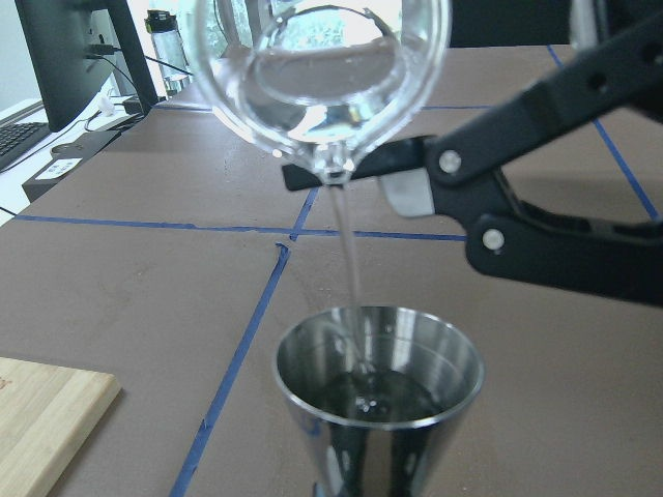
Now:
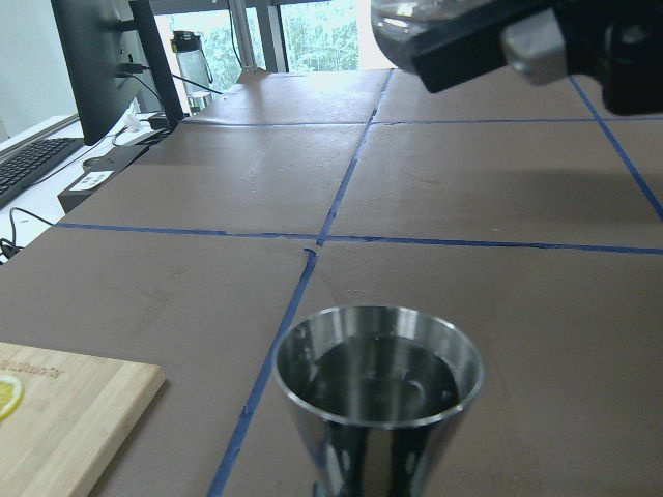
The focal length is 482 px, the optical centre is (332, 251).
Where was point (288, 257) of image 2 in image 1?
[259, 252]
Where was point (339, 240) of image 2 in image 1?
[313, 234]
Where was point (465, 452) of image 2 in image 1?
[438, 470]
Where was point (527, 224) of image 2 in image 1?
hidden
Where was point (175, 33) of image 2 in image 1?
[149, 13]
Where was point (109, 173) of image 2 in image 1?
[77, 161]
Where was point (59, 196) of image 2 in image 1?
[24, 185]
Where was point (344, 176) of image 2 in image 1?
hidden
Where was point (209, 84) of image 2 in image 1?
[186, 66]
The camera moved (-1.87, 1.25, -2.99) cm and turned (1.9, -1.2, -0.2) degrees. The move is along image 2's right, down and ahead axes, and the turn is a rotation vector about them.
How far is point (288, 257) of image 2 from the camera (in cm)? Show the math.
Match in image 1: (259, 252)
Lens distortion: small
Without the rotation = (259, 252) rotated by (-1.9, 1.2, 0.2) degrees = (269, 268)
Shift in x = 269 − 288 = -19 px
Pixels from centre = 269 − 332 = -63 px
Depth = (focal length × move right − pixels from centre × move ahead) / shift = (482 × (-1.87) − (-63) × (-2.99)) / (-19) = (-901.34 − 188.37) / (-19) = -1089.71 / (-19) = 57.4 cm
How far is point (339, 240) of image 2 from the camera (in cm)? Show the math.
Match in image 1: (313, 234)
Lens distortion: small
Without the rotation = (313, 234) rotated by (-1.9, 1.2, 0.2) degrees = (323, 250)
Shift in x = 323 − 339 = -16 px
Pixels from centre = 323 − 332 = -9 px
Depth = (focal length × move right − pixels from centre × move ahead) / shift = (482 × (-1.87) − (-9) × (-2.99)) / (-16) = (-901.34 − 26.91) / (-16) = -928.25 / (-16) = 58.0 cm
